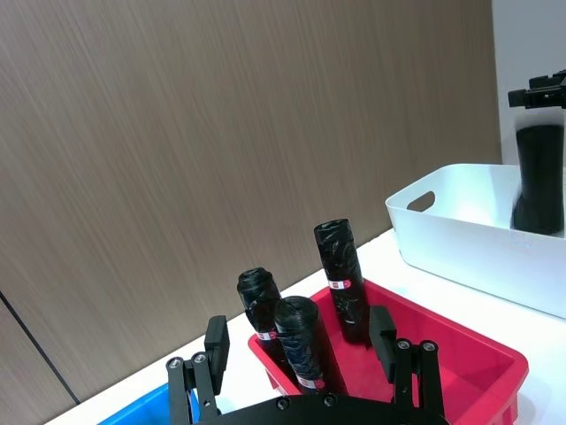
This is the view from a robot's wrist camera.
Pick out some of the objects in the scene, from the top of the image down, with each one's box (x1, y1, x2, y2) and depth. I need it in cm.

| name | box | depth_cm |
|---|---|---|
| white plastic basket | [386, 164, 566, 318] | 46.0 |
| red plastic bin | [249, 280, 528, 425] | 34.5 |

